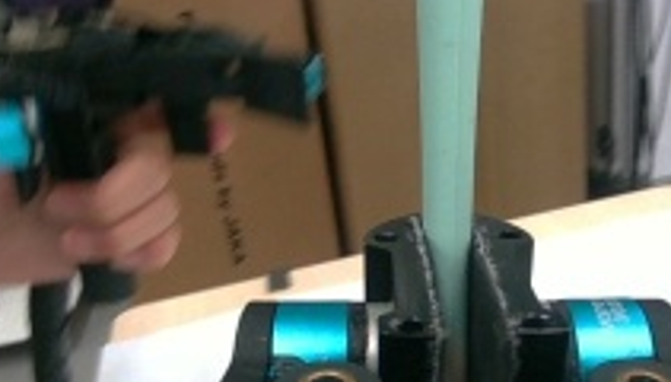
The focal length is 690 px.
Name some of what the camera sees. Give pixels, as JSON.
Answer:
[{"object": "green handle", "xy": [453, 62]}]

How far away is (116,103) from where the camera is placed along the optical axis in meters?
0.271

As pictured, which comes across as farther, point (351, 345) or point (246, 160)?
point (246, 160)

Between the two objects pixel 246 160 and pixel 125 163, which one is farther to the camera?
pixel 246 160

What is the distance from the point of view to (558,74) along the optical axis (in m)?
1.980

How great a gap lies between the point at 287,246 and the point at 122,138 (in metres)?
1.752

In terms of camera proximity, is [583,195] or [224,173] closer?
[224,173]

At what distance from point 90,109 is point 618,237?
0.472 metres

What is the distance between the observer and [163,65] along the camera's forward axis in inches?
10.16

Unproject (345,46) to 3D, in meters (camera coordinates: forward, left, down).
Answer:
(1.849, -0.028, -0.375)

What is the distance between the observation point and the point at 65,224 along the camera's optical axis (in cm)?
29.0

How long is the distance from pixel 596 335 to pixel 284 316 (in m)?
0.038

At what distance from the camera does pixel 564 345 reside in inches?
2.87

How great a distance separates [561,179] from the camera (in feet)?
6.776

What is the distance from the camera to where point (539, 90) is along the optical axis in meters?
1.981

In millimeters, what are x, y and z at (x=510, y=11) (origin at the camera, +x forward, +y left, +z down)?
(1908, -479, -488)

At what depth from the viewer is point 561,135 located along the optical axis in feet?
6.653

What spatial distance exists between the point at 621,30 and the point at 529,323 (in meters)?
2.210
